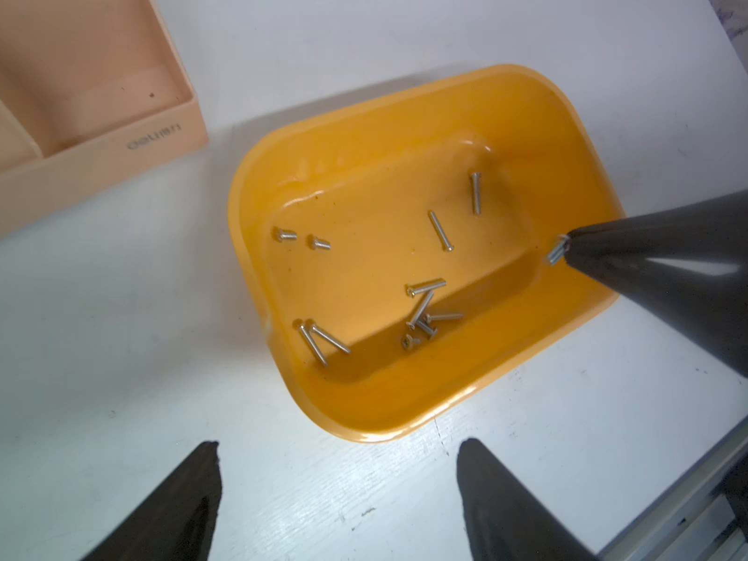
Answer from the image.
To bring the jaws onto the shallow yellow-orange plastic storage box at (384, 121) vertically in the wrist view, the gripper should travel 0.08 meters up.
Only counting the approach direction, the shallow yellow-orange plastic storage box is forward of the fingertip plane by 0.16 meters.
